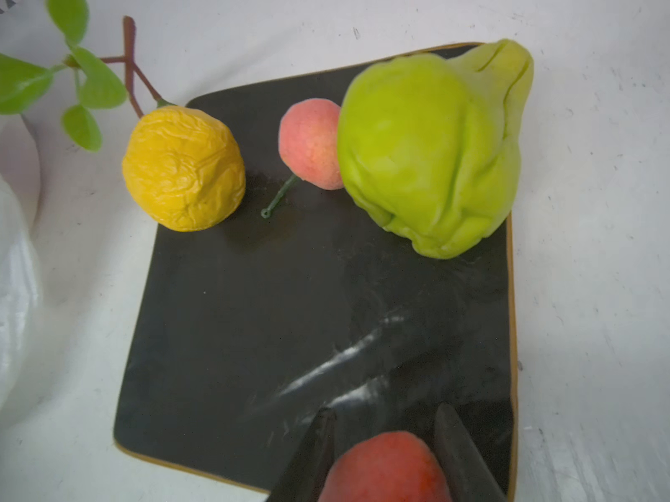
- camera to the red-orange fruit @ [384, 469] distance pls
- Roughly 7.4 centimeters.
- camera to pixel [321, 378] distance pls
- Roughly 12.7 centimeters.
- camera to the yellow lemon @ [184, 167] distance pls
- Roughly 14.0 centimeters.
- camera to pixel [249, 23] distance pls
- Roughly 21.7 centimeters.
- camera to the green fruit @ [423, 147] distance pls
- Roughly 7.6 centimeters.
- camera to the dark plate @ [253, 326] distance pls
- Roughly 14.6 centimeters.
